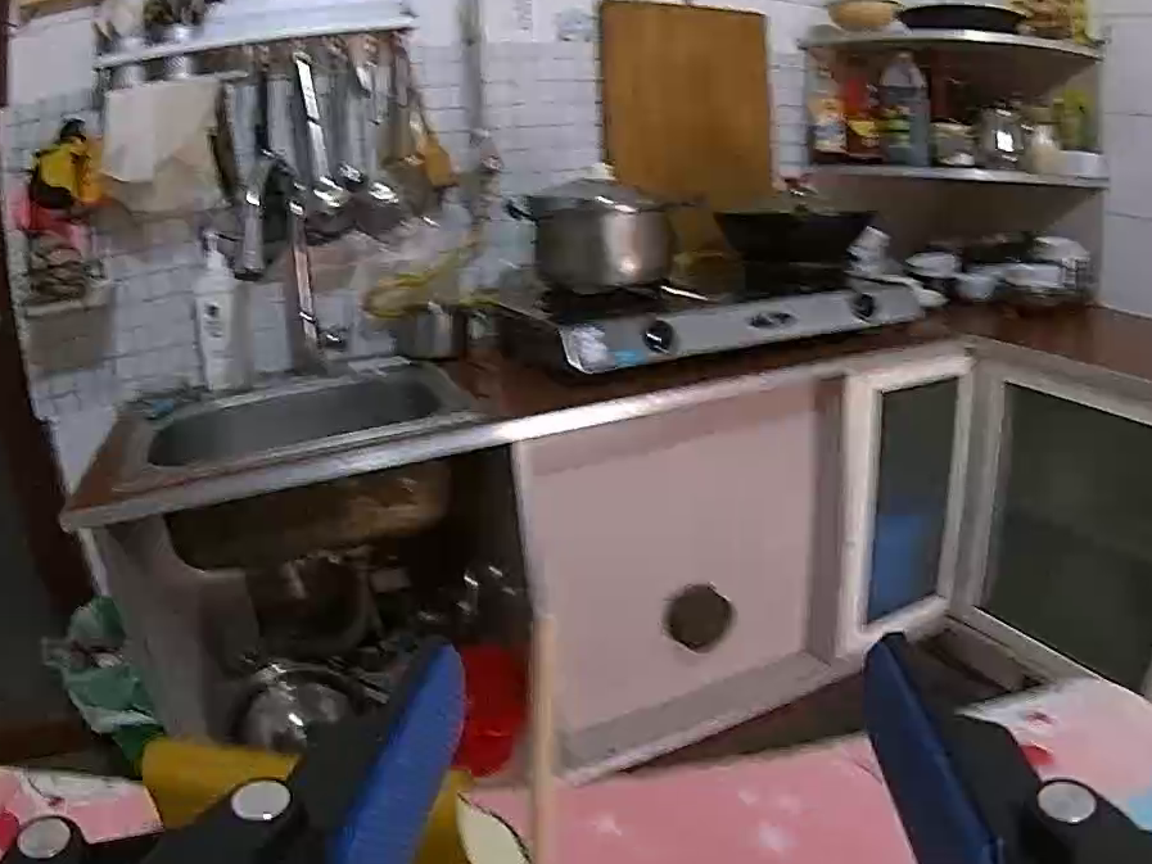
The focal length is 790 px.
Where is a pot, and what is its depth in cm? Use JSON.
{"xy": [602, 234], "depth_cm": 120.7}
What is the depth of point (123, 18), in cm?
100.0
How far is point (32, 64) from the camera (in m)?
0.968
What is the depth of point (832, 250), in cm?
139.6
